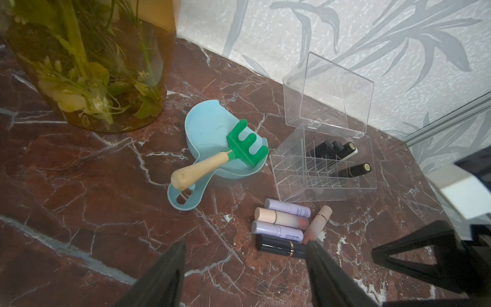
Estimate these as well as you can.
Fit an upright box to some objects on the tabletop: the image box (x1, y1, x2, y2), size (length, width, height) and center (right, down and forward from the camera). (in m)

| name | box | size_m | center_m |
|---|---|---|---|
| pink lip gloss tube | [264, 199, 311, 218] | [0.082, 0.014, 0.017] | [0.068, 0.086, 0.285] |

